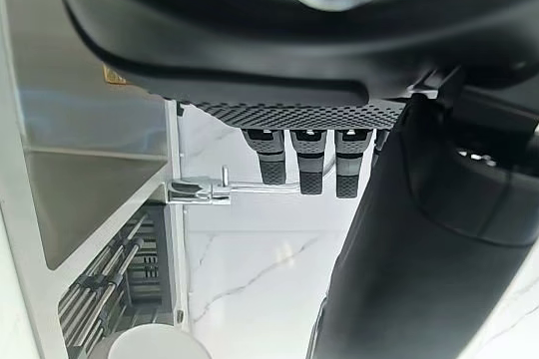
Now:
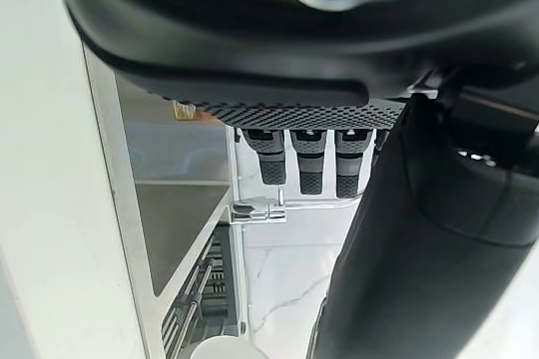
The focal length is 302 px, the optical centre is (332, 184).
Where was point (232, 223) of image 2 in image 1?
[168, 203]
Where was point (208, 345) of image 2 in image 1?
[134, 334]
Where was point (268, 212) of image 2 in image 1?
[210, 193]
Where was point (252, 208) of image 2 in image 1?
[198, 188]
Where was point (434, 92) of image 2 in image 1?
on the gripper
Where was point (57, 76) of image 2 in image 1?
out of view
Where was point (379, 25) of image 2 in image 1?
on the gripper
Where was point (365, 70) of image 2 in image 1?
on the gripper
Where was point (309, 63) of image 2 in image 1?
on the gripper
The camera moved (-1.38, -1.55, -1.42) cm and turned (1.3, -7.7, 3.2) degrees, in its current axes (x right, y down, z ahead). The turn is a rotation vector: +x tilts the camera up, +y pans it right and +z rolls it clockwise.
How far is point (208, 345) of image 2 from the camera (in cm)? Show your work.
Match in image 1: (134, 334)
Lens distortion: small
With the camera's turn undone = (134, 334) rotated by (-1.3, 7.7, -3.2) degrees = (194, 341)
Shift in x = 194 - 208 = -14 px
Pixels from centre = 194 - 332 = -138 px
Depth = (focal length × move right - pixels from centre × move ahead) / shift = (302 × (-1.38) - (-138) × (-1.42)) / (-14) = (-416.76 - 195.96) / (-14) = -612.72 / (-14) = 43.8 cm
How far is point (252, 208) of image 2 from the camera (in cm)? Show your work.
Match in image 1: (198, 188)
Lens distortion: small
With the camera's turn undone = (198, 188) rotated by (-1.3, 7.7, -3.2) degrees = (245, 201)
Shift in x = 245 - 252 = -7 px, too small to triangulate
Depth ≈ 61.2 cm
